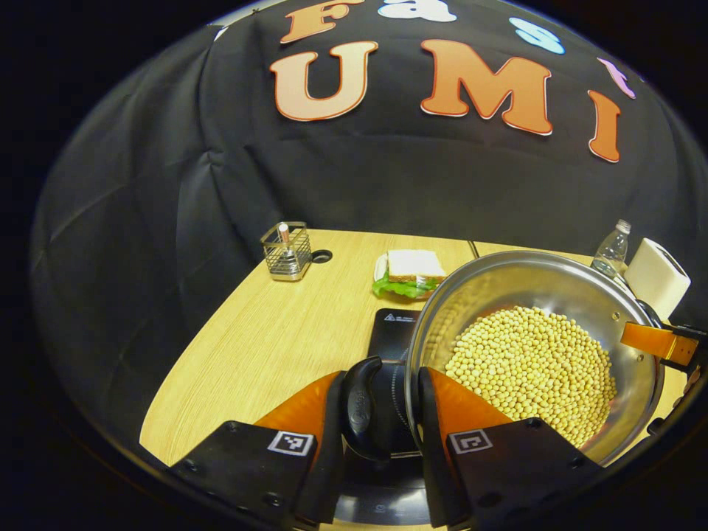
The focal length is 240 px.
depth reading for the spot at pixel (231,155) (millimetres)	586
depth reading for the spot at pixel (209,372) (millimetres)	295
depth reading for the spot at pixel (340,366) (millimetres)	313
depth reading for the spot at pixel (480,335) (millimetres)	218
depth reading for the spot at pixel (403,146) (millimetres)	518
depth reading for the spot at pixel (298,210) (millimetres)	721
